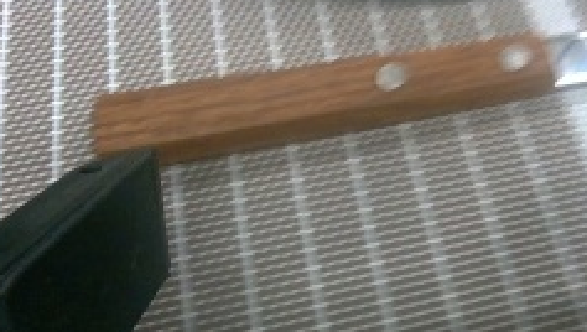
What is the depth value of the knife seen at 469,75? 4.4 in
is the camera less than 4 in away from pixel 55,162 no
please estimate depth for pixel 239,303 4.4 in
